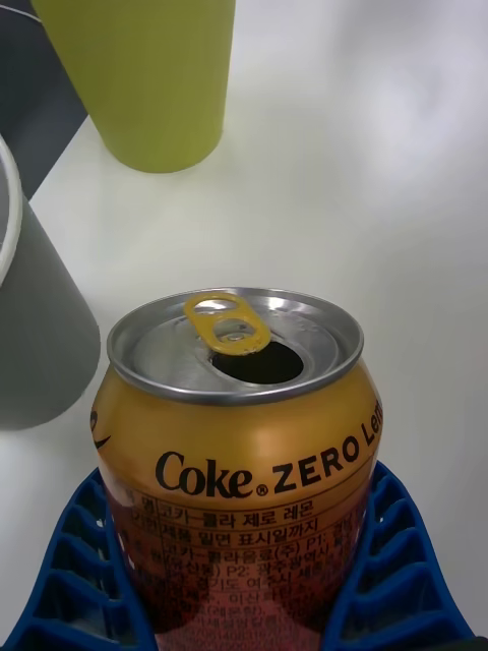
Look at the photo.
| greater camera distance (the spot at pixel column 323, row 165, the spot at pixel column 21, row 499) | spot at pixel column 323, row 165 |
| 3D distance between the spot at pixel column 340, row 43 and the spot at pixel column 443, row 227 (cm) | 33.0 |
| the spot at pixel column 443, row 227 vs the spot at pixel column 340, row 43 nearer | spot at pixel column 443, row 227 |
| distance camera to the spot at pixel column 441, row 92 (cm) | 56.5 |
| camera depth of the spot at pixel column 295, row 249 (cm) | 47.1 |
| distance from the spot at pixel column 323, row 165 to the spot at pixel column 21, row 499 (cm) | 50.4 |
